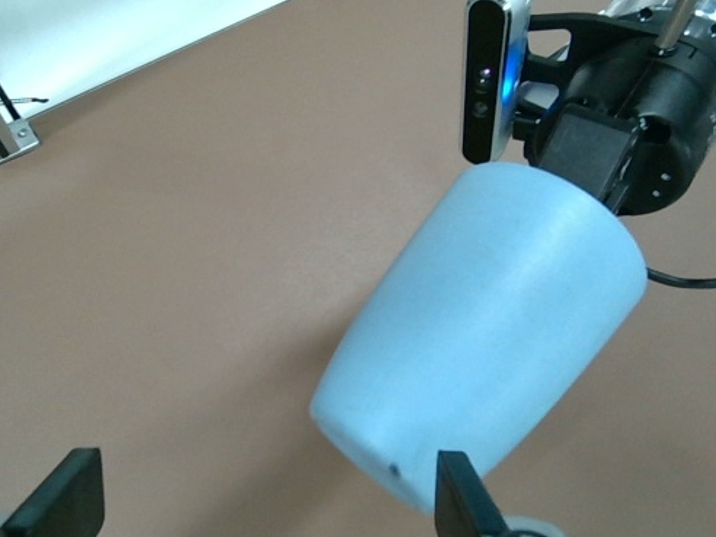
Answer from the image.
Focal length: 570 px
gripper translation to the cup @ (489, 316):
right 0.076 m, up 0.043 m, forward 0.040 m
